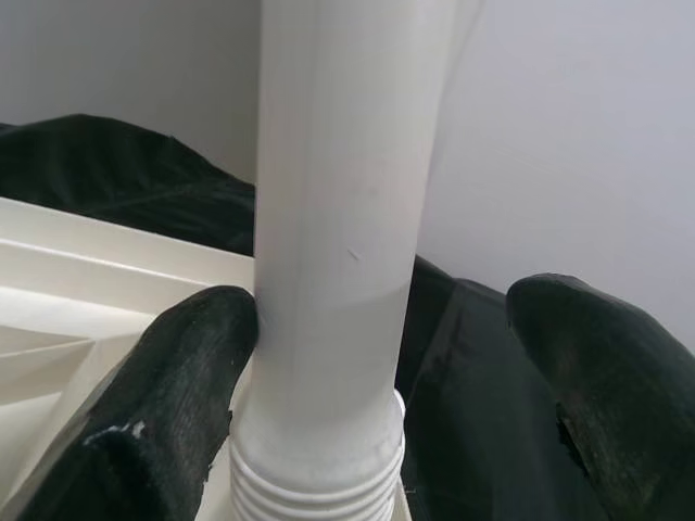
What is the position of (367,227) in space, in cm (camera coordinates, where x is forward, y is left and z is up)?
(8.4, -0.4, 0.5)

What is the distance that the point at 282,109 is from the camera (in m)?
0.079

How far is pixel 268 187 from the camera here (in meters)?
0.086

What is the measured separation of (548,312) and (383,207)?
0.129 ft

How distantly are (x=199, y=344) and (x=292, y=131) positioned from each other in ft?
0.133

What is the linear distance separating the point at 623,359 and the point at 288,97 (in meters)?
0.070

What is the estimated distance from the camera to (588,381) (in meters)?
0.073

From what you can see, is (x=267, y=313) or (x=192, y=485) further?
(x=267, y=313)

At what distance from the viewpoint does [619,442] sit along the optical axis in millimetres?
66

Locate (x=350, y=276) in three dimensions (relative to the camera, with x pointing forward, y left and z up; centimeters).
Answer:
(8.7, -0.1, -0.4)

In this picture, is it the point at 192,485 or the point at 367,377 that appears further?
the point at 367,377

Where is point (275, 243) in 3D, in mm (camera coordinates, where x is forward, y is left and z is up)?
(88, 14, 2)

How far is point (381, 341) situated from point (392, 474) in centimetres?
3.4

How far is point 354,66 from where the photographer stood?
74mm

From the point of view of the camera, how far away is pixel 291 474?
0.310ft

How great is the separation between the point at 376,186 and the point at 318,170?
11 mm

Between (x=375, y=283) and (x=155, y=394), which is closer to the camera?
(x=155, y=394)

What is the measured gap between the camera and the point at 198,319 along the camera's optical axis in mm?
78

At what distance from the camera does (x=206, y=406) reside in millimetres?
70

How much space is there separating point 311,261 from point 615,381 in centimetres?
5.5

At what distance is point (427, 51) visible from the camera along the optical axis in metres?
0.077
